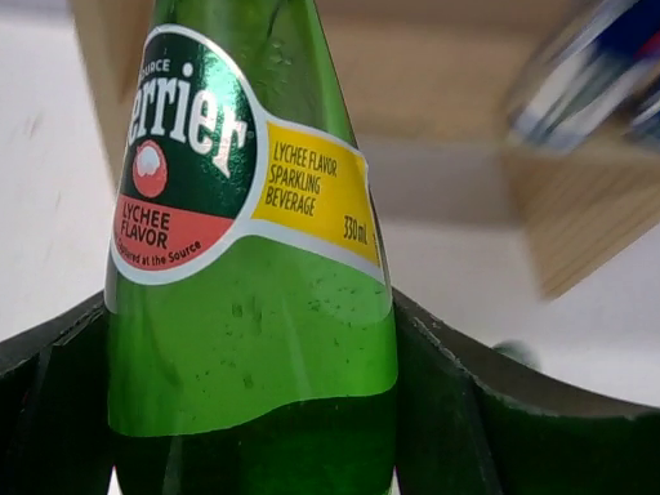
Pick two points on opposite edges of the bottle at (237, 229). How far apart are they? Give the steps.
Physical size ~ 5.5 cm
Opposite edges: (114, 229), (378, 229)
Size in the image = 378 - 114 = 264 px
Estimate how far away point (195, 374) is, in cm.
9.1
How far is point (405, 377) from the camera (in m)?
0.114
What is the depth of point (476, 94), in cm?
29.7
